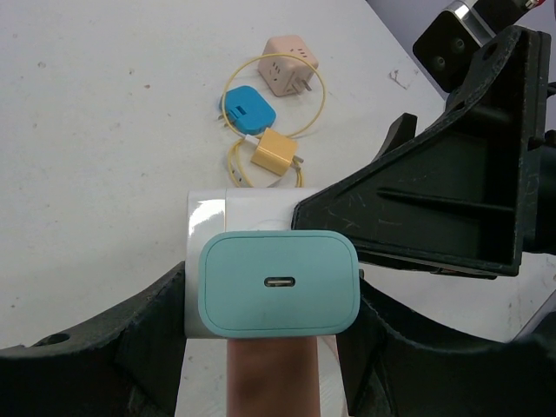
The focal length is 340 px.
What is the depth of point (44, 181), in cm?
31.2
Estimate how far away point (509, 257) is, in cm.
11.7
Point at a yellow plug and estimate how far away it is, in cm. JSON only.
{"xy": [274, 152], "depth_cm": 37.7}
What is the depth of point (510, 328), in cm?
45.0
